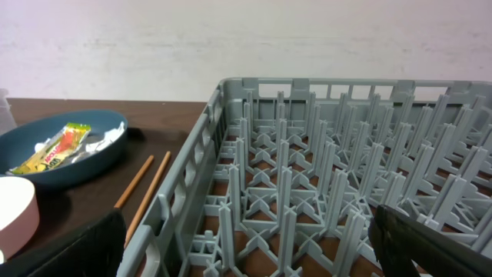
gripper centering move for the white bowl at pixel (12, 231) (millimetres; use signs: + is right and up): -237, -121
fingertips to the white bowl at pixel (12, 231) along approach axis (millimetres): 117
